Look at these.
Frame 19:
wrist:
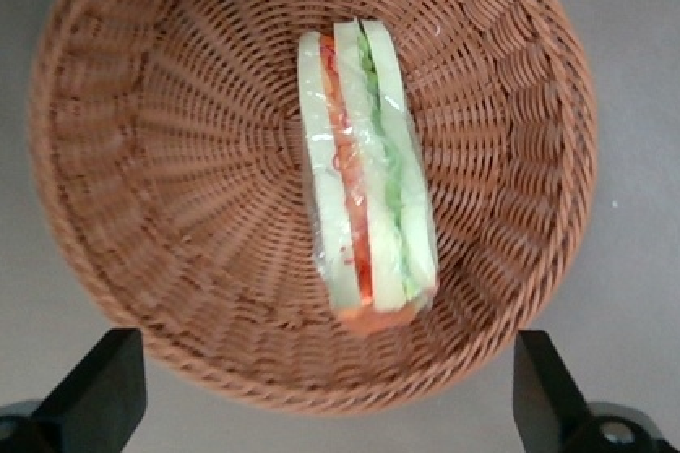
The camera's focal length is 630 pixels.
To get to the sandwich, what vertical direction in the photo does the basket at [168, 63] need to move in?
Down.
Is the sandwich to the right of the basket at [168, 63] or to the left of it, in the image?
Right.
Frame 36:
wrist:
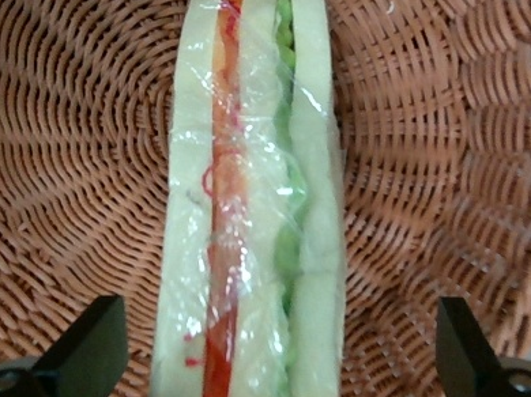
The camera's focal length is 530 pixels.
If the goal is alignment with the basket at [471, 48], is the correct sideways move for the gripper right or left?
Right.
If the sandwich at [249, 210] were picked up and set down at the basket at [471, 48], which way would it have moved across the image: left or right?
Right.
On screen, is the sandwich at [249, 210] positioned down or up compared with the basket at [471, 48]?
Down.
